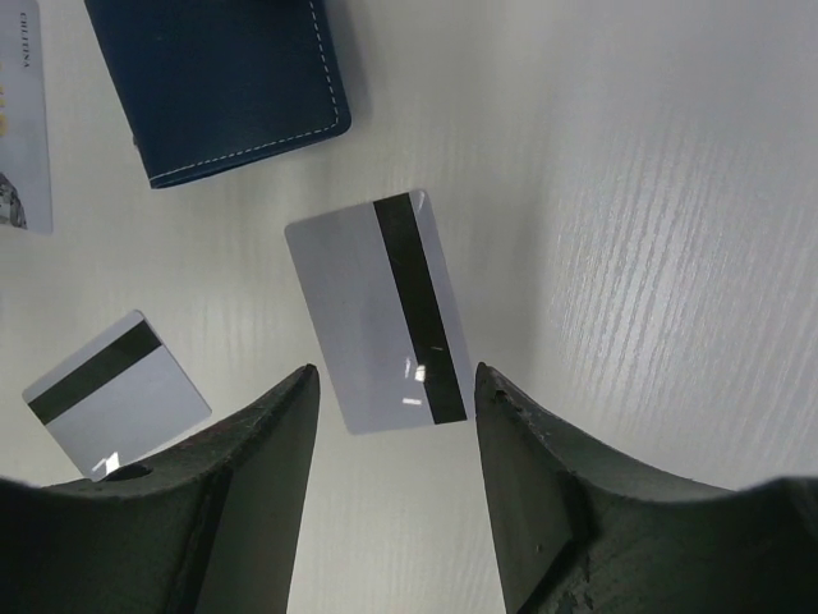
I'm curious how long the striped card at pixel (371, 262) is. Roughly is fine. ~8 centimeters
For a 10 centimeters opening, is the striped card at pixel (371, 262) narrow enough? Yep
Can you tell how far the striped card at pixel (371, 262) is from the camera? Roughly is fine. ~18 centimeters
